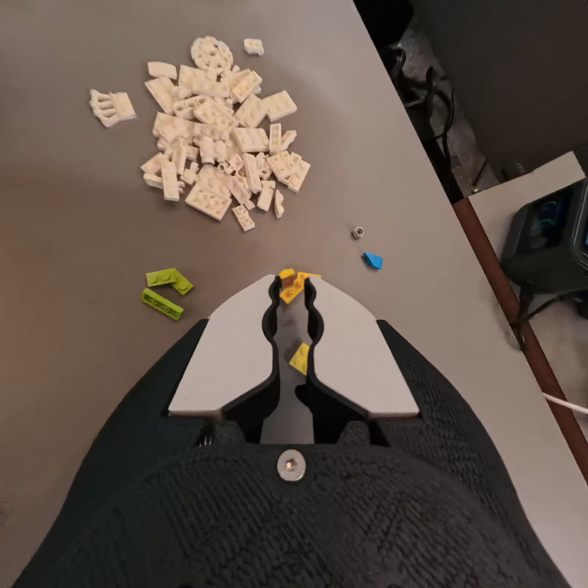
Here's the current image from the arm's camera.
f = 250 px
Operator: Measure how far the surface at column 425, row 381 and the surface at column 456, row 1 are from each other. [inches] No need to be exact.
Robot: 15 in
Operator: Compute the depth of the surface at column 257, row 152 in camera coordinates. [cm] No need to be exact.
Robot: 17 cm
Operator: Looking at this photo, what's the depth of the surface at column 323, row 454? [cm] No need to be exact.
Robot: 5 cm
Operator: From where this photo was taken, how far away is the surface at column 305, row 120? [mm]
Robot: 190 mm
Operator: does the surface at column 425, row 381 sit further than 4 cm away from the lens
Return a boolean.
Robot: true
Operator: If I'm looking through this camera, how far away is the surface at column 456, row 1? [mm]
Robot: 240 mm
